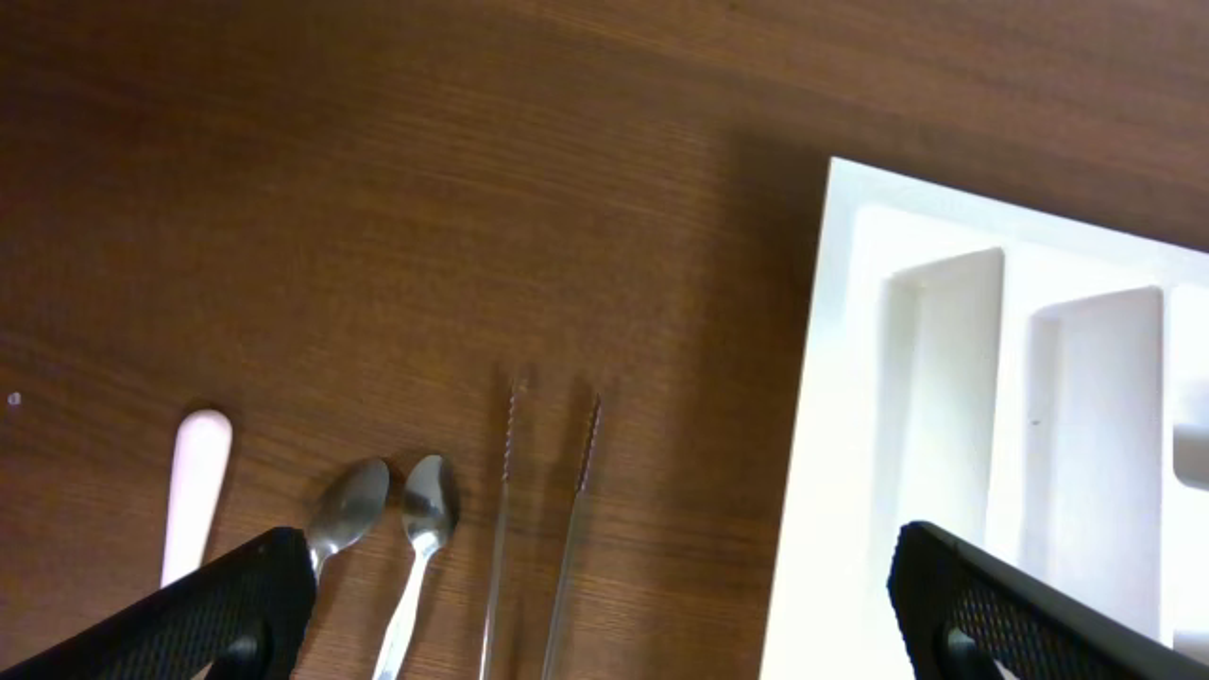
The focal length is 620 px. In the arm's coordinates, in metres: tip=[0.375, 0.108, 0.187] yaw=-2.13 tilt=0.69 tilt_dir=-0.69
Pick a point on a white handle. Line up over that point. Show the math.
White handle: pixel (397, 641)
Spot straight below the gripper: (559, 506)
Error right in the picture ≈ -0.070 m
Error up in the picture ≈ -0.058 m
Picture right, in the arm's axes = (cos(yaw), sin(yaw)) = (cos(-2.13), sin(-2.13)) = (-0.531, -0.848)
Picture up, in the arm's axes = (-sin(yaw), cos(yaw)) = (0.848, -0.531)
Move = error right · picture right + error up · picture up = -0.070 · (-0.531, -0.848) + (-0.058) · (0.848, -0.531) = (-0.012, 0.090) m
Target = tip + move = (0.375, 0.108) + (-0.012, 0.090) = (0.363, 0.198) m
Distance to move = √((-0.012)² + 0.090²) = 0.091 m
Lined up before the move (within 0.02 m)? 0.091 ≥ 0.02, so no
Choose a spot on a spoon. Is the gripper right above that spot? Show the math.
Spoon: pixel (342, 522)
Spot straight below the gripper: (559, 506)
Error right in the picture ≈ -0.094 m
Error up in the picture ≈ -0.007 m
Picture right, in the arm's axes = (cos(yaw), sin(yaw)) = (cos(-2.13), sin(-2.13)) = (-0.531, -0.848)
Picture up, in the arm's axes = (-sin(yaw), cos(yaw)) = (0.848, -0.531)
Move = error right · picture right + error up · picture up = -0.094 · (-0.531, -0.848) + (-0.007) · (0.848, -0.531) = (0.044, 0.083) m
Target = tip + move = (0.375, 0.108) + (0.044, 0.083) = (0.419, 0.191) m
Distance to move = √(0.044² + 0.083²) = 0.094 m
Lined up (within 0.02 m)? 0.094 ≥ 0.02, so no
